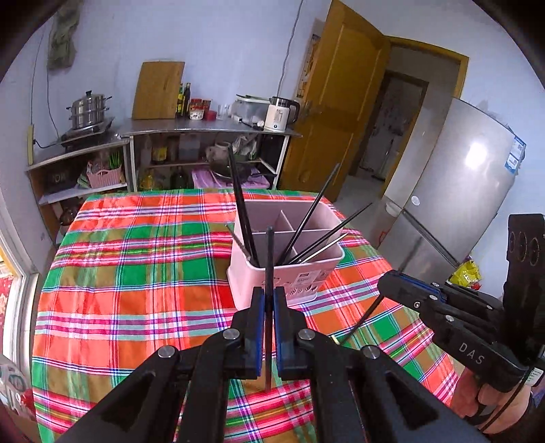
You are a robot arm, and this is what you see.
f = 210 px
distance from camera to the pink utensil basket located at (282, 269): 252 millimeters
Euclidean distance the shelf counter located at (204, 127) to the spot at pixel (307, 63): 1118 millimeters
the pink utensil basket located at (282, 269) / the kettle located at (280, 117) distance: 1248 millimeters
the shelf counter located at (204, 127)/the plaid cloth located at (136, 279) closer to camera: The plaid cloth
